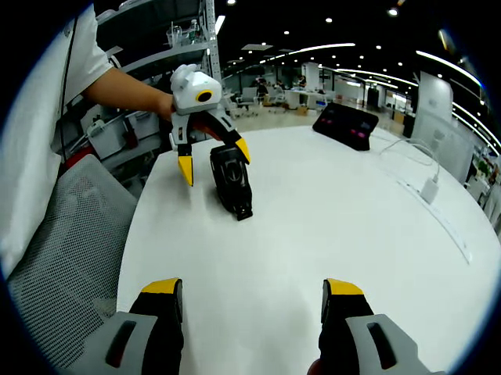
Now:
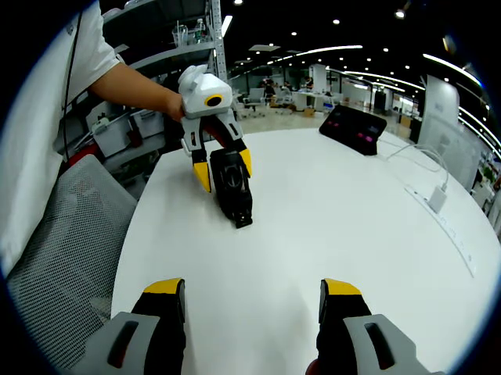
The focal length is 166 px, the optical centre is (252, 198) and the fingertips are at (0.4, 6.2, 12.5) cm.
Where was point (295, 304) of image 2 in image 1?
[294, 301]
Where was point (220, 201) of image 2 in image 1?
[220, 195]
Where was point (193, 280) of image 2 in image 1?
[193, 278]
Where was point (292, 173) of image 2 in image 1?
[288, 168]
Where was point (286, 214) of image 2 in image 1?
[283, 208]
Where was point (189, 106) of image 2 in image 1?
[181, 103]
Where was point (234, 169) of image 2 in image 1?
[234, 164]
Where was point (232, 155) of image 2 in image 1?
[232, 151]
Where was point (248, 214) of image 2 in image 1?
[248, 207]
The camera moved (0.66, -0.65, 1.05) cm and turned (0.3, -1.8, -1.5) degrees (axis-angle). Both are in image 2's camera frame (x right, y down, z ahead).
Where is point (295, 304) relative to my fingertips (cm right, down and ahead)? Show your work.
In image 1: (294, 301)
Lens distortion: too large to triangulate
Depth ≈ 14.1 cm
Right of the camera ≈ 4.4 cm
Down from the camera ≈ 10.9 cm
Offset = (right, down, depth) − fingertips = (4.4, 10.9, 14.1) − (0.4, 6.2, 12.5) = (4.0, 4.7, 1.6) cm
Would closing now pinch that exact spot? no
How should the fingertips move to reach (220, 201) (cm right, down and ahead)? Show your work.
In image 1: (220, 195)
Lens distortion: small
Without the rotation = (220, 195) rotated by (-0.3, 1.8, 1.5) degrees = (225, 195)
Disparity in y = 195 − 201 = -6 px, too small to triangulate
Depth ≈ 24.5 cm
Right of the camera ≈ -4.8 cm
Down from the camera ≈ 0.6 cm
Offset = (right, down, depth) − fingertips = (-4.8, 0.6, 24.5) − (0.4, 6.2, 12.5) = (-5.2, -5.6, 12.0) cm
Would closing now pinch that exact spot? no
